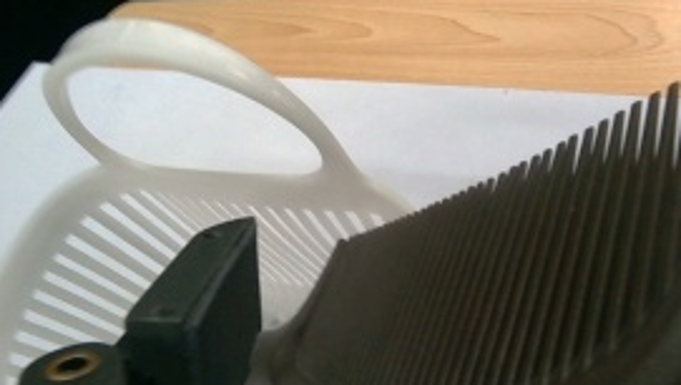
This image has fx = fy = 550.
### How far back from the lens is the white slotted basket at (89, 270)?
196 mm.

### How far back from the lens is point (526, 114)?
244 mm.

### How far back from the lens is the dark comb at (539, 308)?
62 mm.

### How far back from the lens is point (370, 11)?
367 mm.

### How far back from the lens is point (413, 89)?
280 mm.

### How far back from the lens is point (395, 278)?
108 mm.

